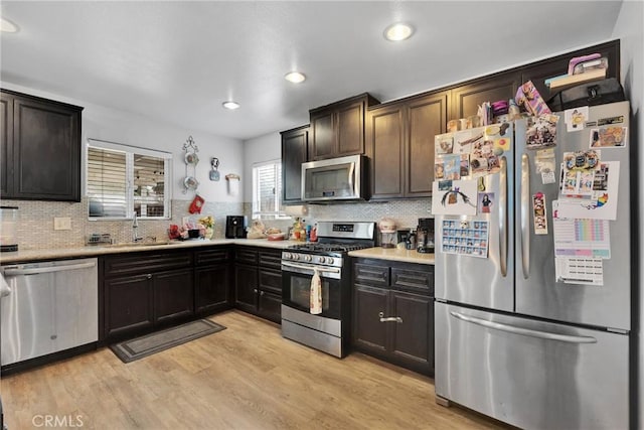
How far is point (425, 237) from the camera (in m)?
2.613
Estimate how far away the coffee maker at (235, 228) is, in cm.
432.8
